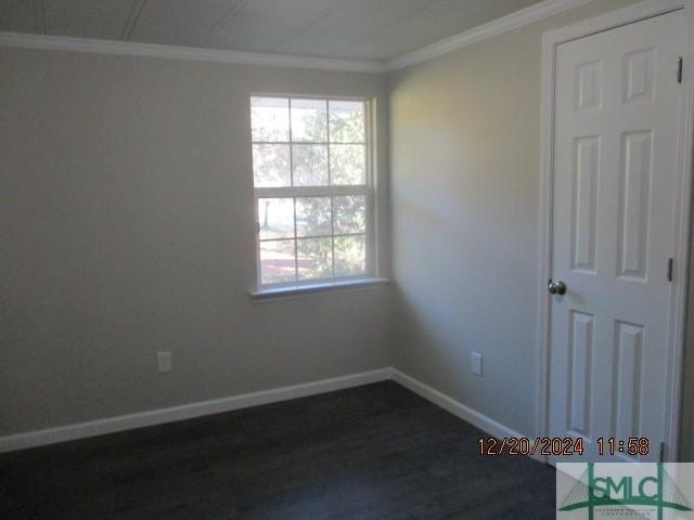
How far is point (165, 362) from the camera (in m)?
3.469
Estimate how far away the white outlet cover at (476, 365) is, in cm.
333.2
